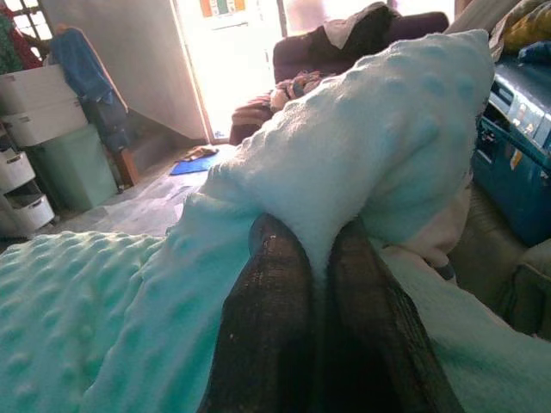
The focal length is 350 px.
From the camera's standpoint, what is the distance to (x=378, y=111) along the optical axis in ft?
0.33

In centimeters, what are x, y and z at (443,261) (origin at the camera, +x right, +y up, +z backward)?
(6.3, -2.2, -12.9)

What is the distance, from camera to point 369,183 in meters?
0.09

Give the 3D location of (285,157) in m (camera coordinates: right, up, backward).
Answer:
(0.003, 0.012, -0.096)

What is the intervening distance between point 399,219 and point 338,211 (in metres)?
0.04

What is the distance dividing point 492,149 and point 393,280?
2.897 feet

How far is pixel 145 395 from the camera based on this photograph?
0.293 feet

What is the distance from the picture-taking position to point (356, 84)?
113 mm

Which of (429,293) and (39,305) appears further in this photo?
(39,305)

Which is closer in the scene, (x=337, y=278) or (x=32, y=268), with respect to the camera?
(x=337, y=278)

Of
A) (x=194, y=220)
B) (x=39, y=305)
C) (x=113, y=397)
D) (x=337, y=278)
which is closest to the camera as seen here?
(x=337, y=278)

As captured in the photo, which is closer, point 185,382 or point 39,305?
point 185,382

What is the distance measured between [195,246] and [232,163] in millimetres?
30

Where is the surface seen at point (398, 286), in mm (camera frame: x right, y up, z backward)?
(24, -16, -66)

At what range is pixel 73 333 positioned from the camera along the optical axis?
13.5 cm

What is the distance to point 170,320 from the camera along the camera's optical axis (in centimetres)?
10.0

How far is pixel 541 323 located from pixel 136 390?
73.1cm

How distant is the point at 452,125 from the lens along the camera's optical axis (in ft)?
0.37

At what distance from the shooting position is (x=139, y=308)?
0.360ft

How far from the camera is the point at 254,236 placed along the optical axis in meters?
0.08

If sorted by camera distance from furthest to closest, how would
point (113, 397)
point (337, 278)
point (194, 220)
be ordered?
1. point (194, 220)
2. point (113, 397)
3. point (337, 278)

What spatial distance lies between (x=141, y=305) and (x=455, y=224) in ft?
0.37
